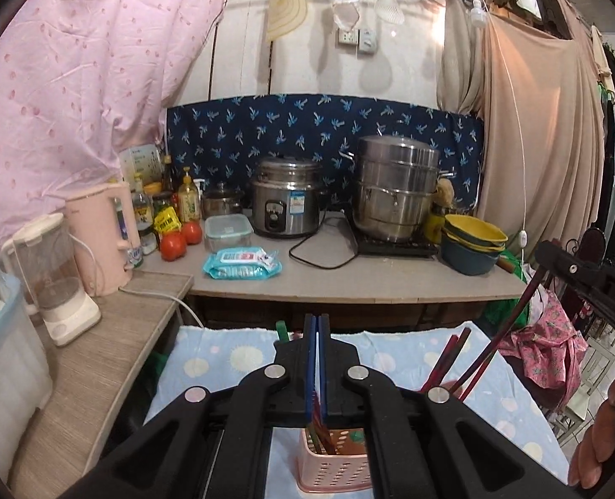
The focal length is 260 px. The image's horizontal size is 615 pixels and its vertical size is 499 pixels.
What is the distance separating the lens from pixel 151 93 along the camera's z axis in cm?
72.3

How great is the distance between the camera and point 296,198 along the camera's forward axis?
0.81 m

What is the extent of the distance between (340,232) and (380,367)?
1.996ft

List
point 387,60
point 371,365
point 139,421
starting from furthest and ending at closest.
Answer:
point 387,60, point 371,365, point 139,421

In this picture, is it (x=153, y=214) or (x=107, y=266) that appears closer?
(x=107, y=266)

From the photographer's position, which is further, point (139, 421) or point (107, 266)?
point (107, 266)

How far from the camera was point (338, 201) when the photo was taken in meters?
1.11

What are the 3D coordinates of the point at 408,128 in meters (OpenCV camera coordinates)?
(0.427, -0.519, 0.954)

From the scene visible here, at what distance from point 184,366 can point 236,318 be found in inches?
11.16

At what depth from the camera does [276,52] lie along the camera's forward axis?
0.91 m

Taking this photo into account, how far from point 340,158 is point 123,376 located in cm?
102.7

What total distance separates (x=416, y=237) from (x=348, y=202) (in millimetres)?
385

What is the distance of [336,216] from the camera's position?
1.14 meters

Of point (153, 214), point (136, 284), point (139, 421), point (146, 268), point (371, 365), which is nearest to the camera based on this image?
point (139, 421)

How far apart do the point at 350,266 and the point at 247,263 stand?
11.45 inches

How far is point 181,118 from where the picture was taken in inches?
37.09

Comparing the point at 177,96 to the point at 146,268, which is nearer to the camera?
the point at 146,268

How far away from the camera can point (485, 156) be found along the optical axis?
884 mm

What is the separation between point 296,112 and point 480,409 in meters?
1.10

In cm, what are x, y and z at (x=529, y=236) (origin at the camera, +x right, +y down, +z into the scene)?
(114.4, -7.4, 96.2)

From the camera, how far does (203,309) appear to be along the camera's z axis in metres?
0.65

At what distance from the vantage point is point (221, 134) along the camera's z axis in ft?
3.23

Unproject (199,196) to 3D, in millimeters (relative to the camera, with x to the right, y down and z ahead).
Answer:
(-433, -213, 950)
